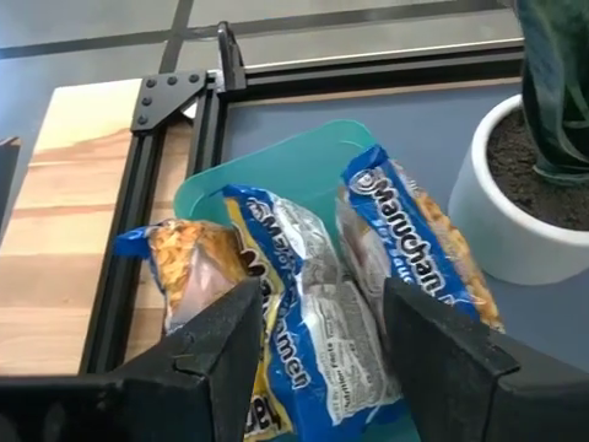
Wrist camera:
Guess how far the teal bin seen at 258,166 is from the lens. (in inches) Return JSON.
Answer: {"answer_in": 9.9}
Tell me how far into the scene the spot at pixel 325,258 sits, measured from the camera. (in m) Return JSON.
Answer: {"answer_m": 0.187}
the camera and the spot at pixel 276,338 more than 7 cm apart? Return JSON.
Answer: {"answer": true}
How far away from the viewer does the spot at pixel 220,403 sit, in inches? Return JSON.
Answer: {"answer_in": 2.5}
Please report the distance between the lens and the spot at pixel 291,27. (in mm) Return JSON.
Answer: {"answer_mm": 1623}
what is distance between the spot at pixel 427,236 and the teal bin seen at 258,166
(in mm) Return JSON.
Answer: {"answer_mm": 122}
